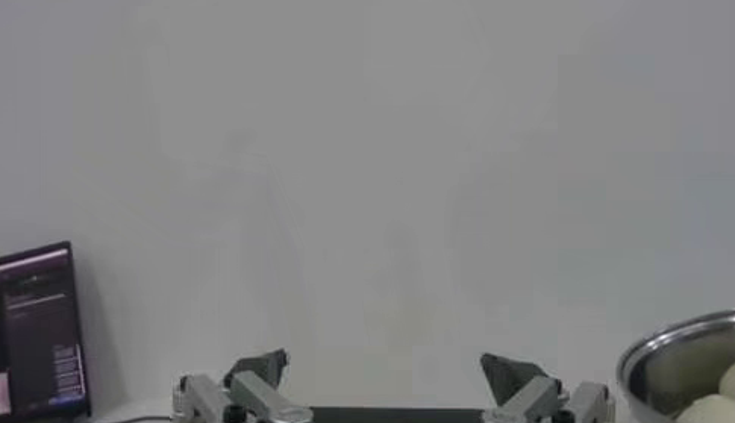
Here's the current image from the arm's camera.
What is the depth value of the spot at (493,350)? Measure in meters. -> Close to 0.661 m.
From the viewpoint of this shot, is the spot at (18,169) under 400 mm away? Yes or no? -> no
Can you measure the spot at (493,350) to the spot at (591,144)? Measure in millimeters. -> I get 300 mm.
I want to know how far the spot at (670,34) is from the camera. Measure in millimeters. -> 642 mm or so.
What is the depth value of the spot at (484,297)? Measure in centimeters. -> About 66.6 cm from the camera.
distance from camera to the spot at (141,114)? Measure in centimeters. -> Its depth is about 75.5 cm.
